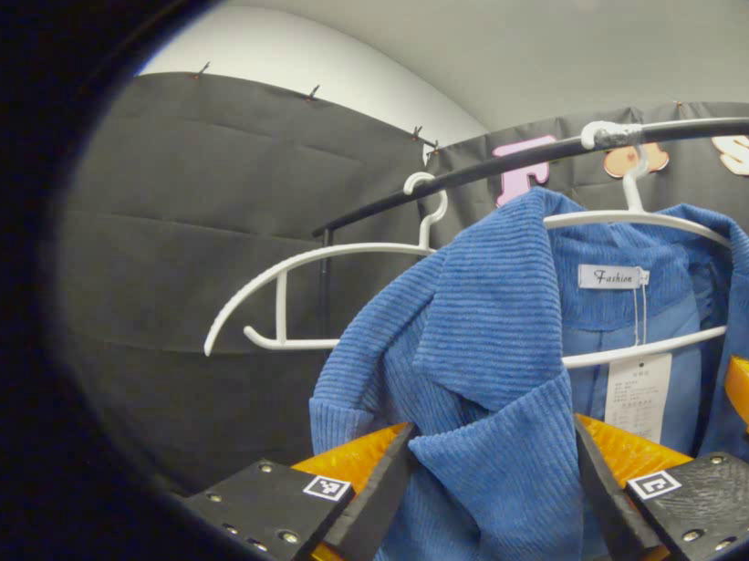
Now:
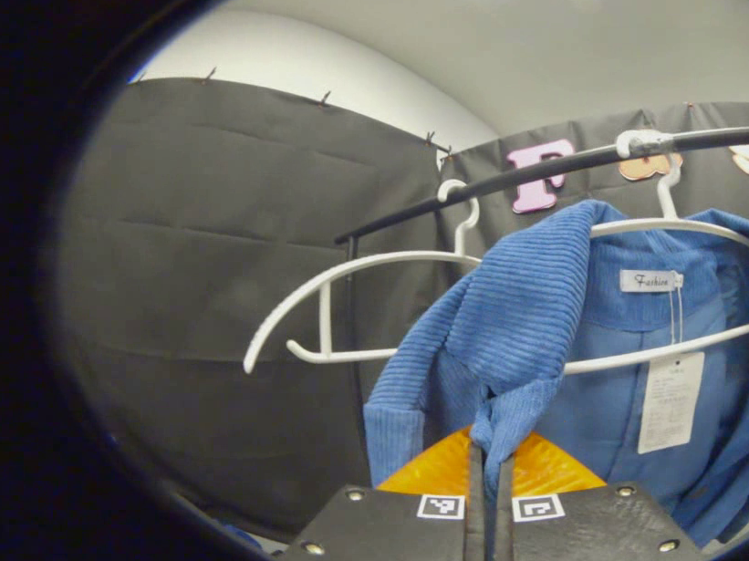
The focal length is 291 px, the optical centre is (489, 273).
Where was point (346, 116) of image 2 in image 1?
[333, 110]
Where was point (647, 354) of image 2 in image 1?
[607, 355]
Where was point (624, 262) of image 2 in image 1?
[583, 256]
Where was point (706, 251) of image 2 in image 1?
[677, 247]
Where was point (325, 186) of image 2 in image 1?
[309, 180]
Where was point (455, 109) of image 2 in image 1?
[448, 105]
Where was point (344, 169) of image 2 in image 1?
[329, 162]
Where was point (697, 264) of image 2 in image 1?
[666, 260]
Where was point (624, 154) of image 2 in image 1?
[588, 145]
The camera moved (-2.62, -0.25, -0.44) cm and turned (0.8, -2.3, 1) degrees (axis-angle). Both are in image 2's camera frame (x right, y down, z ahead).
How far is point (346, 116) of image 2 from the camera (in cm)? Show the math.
Same point in image 1: (333, 110)
Lens distortion: too large to triangulate
Depth by eye ≈ 100.6 cm
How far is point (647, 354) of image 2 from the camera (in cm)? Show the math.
Same point in image 1: (607, 355)
Lens distortion: too large to triangulate
Depth by eye ≈ 17.8 cm
